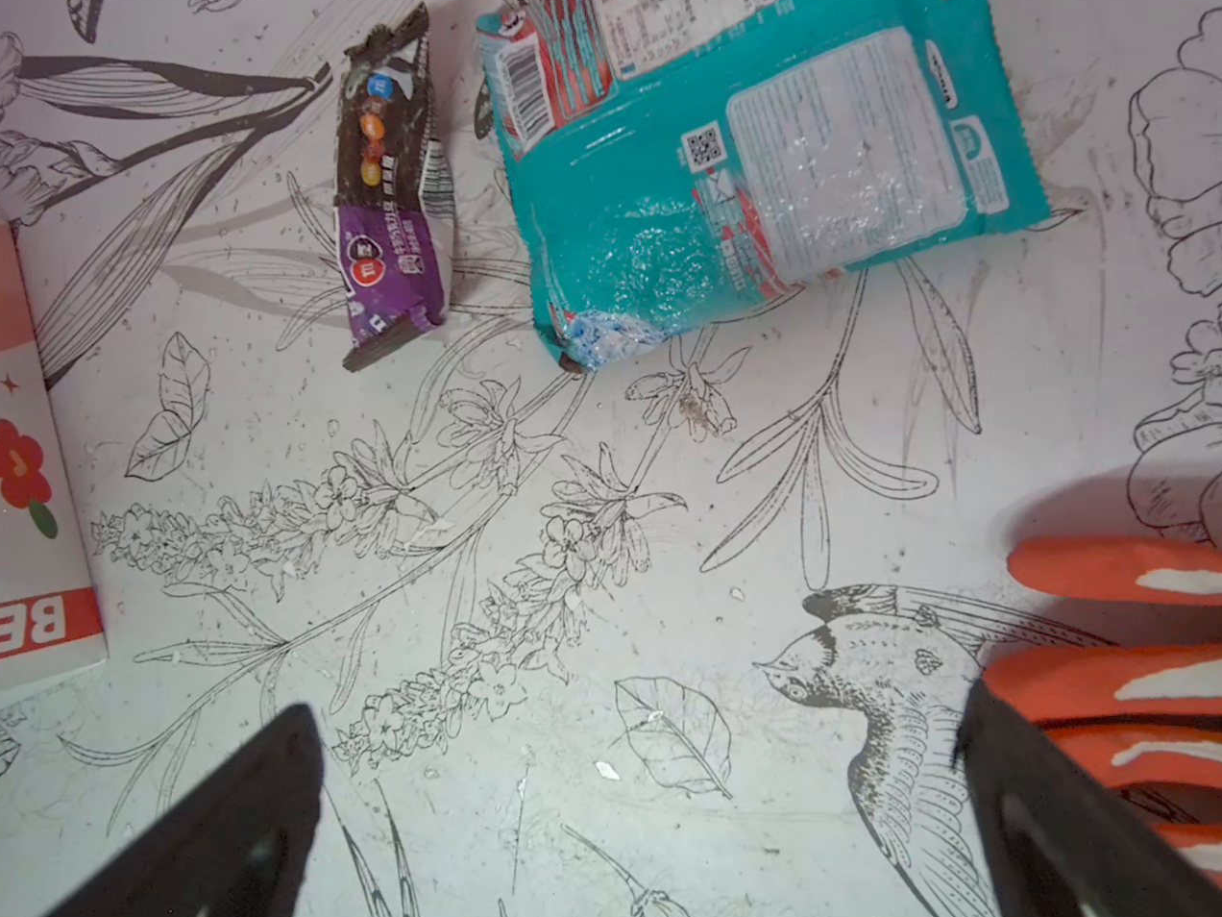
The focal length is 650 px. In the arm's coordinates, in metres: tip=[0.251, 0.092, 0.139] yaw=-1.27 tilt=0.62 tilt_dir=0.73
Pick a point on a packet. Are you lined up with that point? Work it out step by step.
Packet: at (755, 103)
Spot straight below the gripper: (752, 574)
Offset right in the picture ≈ 0.006 m
Offset up in the picture ≈ 0.140 m
Picture right, in the arm's axes = (cos(yaw), sin(yaw)) = (cos(-1.27), sin(-1.27)) = (0.296, -0.955)
Picture up, in the arm's axes = (-sin(yaw), cos(yaw)) = (0.955, 0.296)
Move = offset right × picture right + offset up × picture up = 0.006 × (0.296, -0.955) + 0.140 × (0.955, 0.296) = (0.135, 0.036) m
Goal = tip + move = (0.251, 0.092) + (0.135, 0.036) = (0.386, 0.128) m
Distance to move = √(0.135² + 0.036²) = 0.140 m
Lined up (within 0.02 m)? 0.140 ≥ 0.02, so no
